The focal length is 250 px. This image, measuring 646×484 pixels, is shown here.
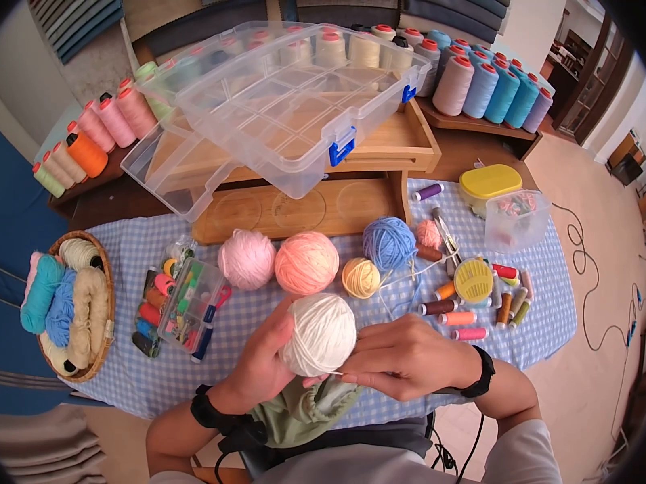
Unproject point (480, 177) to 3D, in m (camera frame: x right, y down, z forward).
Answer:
(0.278, -0.114, 0.363)

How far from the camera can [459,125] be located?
13.93 inches

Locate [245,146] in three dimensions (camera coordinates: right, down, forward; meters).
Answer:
(-0.079, -0.100, 0.234)

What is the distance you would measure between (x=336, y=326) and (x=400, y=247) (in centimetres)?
14.8

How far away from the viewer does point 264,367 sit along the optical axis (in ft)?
0.618

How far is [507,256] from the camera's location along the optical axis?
1.134ft

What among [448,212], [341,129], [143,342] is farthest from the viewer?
[448,212]

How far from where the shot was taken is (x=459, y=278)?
31.4 cm

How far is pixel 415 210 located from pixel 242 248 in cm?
26.8

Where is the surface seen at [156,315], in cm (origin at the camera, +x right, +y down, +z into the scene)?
(-24.0, 10.6, 29.0)

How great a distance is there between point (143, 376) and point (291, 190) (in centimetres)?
38.0

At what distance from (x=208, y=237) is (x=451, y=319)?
14.90 inches

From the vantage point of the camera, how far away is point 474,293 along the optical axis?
0.301 meters

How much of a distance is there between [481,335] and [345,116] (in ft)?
1.102

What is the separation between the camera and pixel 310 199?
37.6 centimetres

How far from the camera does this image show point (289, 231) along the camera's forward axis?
355mm

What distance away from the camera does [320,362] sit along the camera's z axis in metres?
0.184

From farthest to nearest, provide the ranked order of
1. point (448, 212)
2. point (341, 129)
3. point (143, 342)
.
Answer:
point (448, 212)
point (143, 342)
point (341, 129)

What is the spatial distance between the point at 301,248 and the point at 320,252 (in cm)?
2.3

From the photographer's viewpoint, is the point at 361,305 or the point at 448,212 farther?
the point at 448,212

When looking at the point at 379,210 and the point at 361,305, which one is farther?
the point at 379,210

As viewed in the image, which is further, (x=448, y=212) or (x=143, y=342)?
(x=448, y=212)

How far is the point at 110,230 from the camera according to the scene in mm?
371
